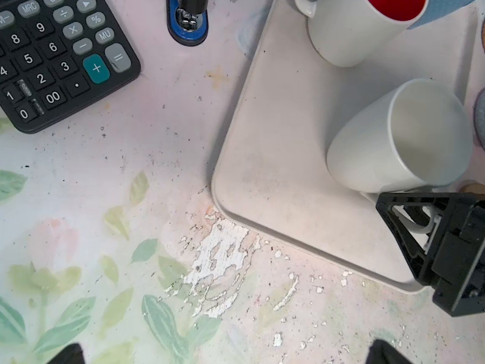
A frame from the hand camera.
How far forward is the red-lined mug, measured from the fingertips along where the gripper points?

23.7 centimetres

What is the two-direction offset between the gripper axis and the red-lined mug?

12.5 centimetres right; 10.5 centimetres up

